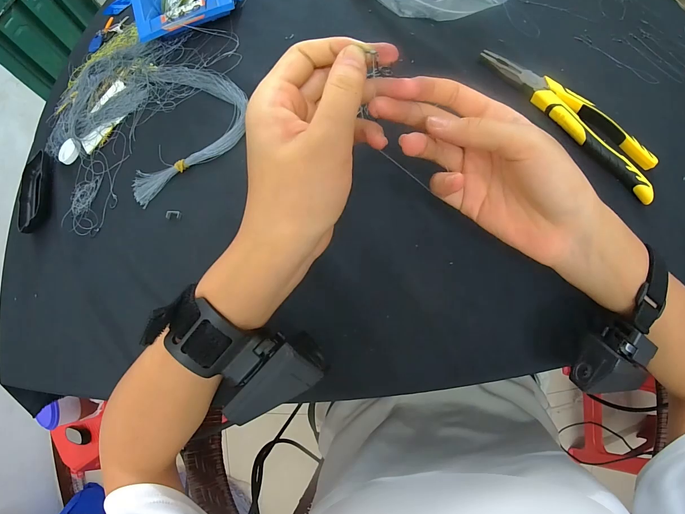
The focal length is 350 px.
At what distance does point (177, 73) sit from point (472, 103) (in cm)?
31.2

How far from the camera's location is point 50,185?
0.303 metres

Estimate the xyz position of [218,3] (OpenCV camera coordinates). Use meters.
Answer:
(-0.138, -0.297, 0.301)

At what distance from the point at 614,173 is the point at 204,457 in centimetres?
45.5

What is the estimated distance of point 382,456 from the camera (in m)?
0.253

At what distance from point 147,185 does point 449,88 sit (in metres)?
0.261

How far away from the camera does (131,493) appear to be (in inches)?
6.18

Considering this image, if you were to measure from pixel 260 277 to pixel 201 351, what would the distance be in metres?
0.051

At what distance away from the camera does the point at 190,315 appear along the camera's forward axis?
0.520ft

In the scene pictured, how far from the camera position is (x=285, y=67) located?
0.497 feet

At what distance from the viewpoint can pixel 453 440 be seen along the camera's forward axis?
272mm

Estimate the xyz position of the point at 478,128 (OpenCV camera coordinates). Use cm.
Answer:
(6.8, -6.6, 15.7)

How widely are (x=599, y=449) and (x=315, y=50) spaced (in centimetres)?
104.7

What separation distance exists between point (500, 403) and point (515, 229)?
0.252 meters

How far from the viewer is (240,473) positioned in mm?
871

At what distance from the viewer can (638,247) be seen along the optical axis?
0.148 meters

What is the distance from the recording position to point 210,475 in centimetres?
26.0

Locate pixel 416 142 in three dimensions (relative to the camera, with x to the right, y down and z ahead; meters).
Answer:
(0.036, -0.056, 0.159)
